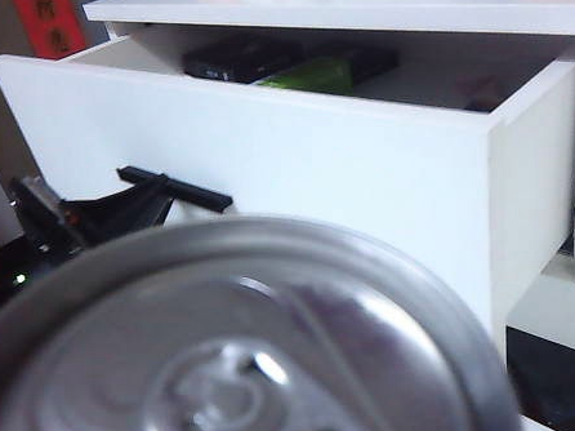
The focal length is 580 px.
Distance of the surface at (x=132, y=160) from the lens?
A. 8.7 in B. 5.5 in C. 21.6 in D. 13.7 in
C. 21.6 in
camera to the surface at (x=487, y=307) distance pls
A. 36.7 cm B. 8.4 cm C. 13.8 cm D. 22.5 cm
A. 36.7 cm
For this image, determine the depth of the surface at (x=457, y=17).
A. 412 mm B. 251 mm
A. 412 mm
